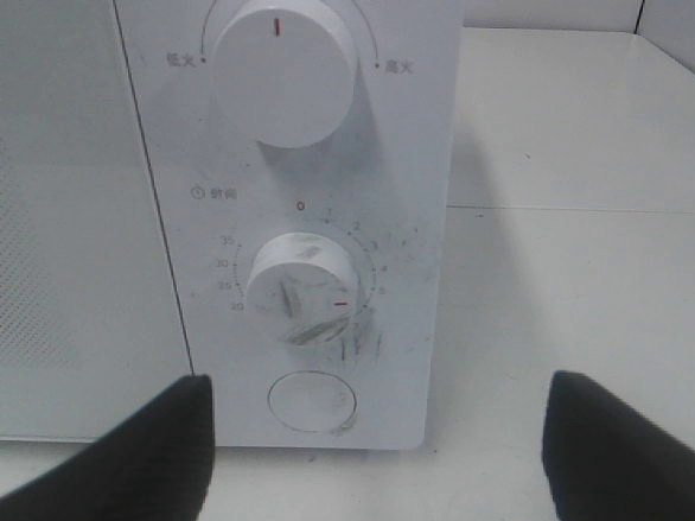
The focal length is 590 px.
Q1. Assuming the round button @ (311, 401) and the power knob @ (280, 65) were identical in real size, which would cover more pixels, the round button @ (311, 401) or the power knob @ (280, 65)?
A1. The power knob

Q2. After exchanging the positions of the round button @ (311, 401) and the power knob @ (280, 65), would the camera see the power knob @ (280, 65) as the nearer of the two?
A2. No

